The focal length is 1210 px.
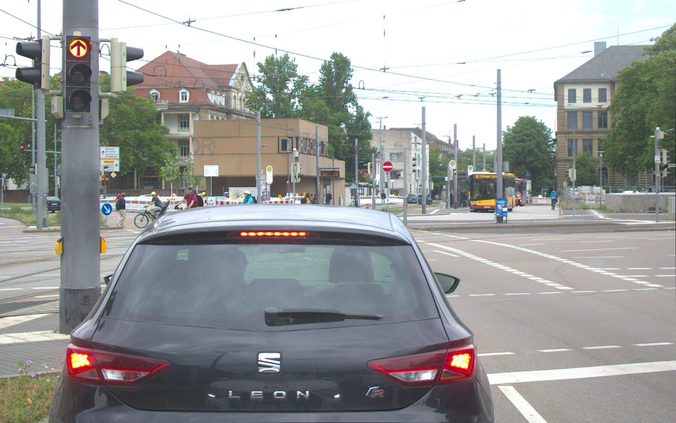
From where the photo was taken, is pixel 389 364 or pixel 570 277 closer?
pixel 389 364

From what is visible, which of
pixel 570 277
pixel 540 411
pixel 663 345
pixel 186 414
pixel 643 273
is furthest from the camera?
pixel 643 273

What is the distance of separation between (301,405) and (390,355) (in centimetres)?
35

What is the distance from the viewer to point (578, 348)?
12405 mm

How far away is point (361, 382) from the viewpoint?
424 centimetres

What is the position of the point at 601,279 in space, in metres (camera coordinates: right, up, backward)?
(5.04, -1.36, -22.88)

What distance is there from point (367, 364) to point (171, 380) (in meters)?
0.69

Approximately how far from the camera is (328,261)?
4.75 metres

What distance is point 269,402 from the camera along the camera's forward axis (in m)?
4.18

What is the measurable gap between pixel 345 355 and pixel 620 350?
28.2ft

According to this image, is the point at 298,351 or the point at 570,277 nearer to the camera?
the point at 298,351

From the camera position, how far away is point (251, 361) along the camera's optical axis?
4.23 m

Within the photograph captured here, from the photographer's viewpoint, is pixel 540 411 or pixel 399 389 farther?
pixel 540 411

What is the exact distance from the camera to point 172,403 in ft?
13.8

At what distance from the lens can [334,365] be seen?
422cm

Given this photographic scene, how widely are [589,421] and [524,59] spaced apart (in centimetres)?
2898

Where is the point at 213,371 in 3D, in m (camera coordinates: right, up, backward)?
(-0.42, -0.57, -4.19)

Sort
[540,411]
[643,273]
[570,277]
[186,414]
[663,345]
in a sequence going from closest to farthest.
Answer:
[186,414] < [540,411] < [663,345] < [570,277] < [643,273]

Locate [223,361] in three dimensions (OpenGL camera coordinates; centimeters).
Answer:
(-39, -54, -421)

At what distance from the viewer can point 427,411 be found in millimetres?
4238

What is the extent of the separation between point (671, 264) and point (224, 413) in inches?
944

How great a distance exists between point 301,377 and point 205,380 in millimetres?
334

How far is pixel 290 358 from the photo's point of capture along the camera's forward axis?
13.7 feet
